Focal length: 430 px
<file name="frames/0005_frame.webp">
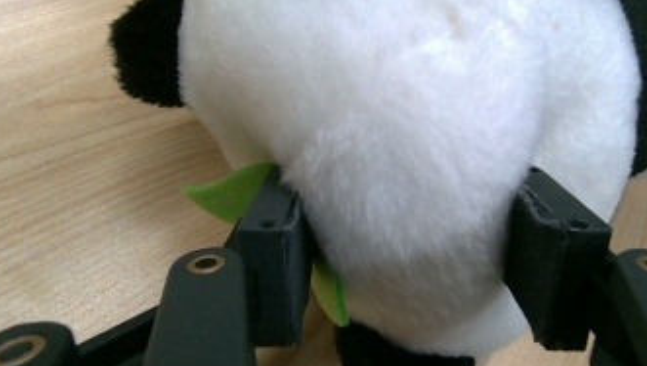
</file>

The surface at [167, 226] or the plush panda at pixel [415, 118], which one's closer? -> the plush panda at pixel [415, 118]
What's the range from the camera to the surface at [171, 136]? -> 15.9 centimetres
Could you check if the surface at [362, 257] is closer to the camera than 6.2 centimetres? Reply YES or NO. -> NO
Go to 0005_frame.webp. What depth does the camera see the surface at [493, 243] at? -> 8.0 centimetres
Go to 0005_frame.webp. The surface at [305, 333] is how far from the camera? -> 14.0 centimetres
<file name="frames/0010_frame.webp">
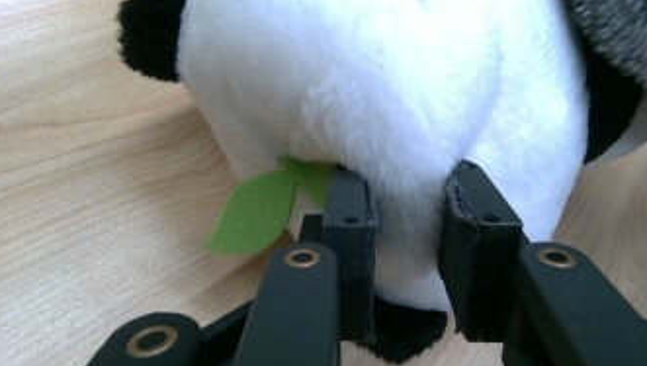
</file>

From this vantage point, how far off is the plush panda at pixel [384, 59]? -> 8.2 centimetres
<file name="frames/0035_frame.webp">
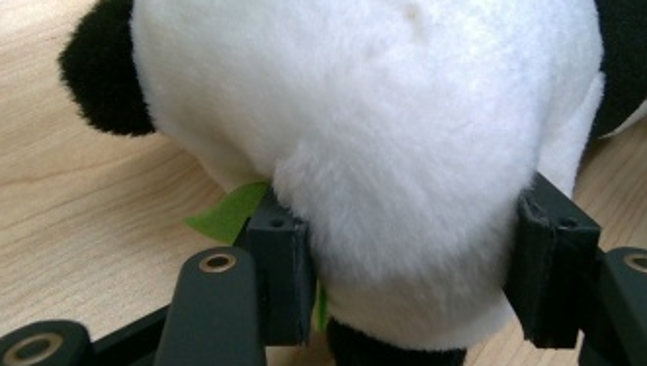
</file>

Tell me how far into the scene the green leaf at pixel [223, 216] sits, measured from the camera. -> 11.2 centimetres
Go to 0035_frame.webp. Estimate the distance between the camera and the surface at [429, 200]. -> 7.4 centimetres
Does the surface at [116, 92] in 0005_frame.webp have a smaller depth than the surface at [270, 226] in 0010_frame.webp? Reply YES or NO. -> NO
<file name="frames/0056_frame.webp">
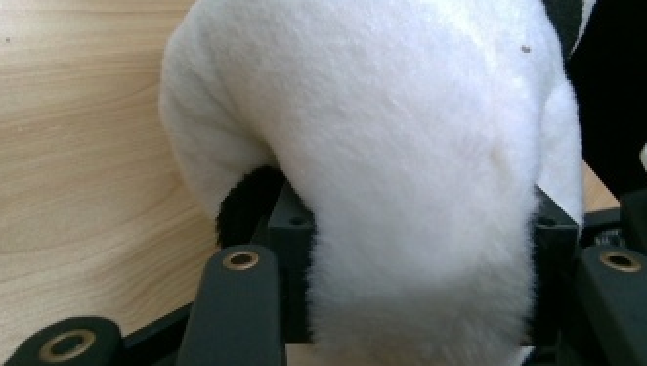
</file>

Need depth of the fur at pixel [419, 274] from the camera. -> 7.7 centimetres
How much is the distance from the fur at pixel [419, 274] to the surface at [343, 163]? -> 2.5 centimetres
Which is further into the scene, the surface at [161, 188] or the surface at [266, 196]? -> the surface at [161, 188]
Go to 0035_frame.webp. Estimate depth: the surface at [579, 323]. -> 7.2 centimetres
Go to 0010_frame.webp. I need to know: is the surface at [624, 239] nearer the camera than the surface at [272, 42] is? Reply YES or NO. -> NO
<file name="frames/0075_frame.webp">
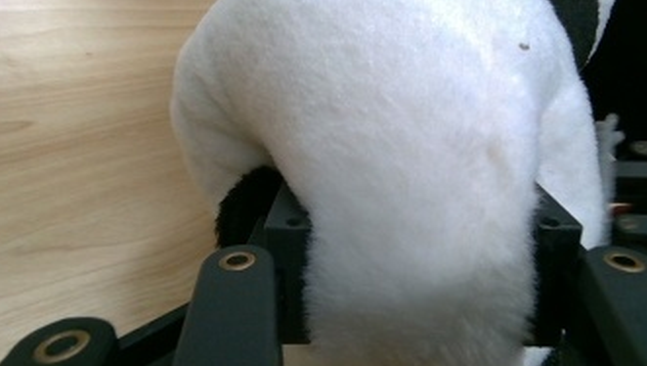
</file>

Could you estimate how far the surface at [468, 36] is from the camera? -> 8.0 centimetres
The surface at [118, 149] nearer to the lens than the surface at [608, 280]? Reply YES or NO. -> NO
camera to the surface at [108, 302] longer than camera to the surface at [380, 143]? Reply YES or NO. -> YES
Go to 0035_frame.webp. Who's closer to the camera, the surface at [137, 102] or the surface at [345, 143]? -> the surface at [345, 143]
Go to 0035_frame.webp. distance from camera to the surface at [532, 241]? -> 7.4 centimetres
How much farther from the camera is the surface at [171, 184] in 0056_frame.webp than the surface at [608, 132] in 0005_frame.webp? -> 12.1 centimetres
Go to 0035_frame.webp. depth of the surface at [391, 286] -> 8.0 centimetres
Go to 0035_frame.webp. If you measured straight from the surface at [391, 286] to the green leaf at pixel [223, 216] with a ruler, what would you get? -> 5.1 centimetres
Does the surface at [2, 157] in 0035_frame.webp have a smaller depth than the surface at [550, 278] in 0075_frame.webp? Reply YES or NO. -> NO
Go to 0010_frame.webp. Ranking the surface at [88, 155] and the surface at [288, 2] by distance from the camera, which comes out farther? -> the surface at [88, 155]
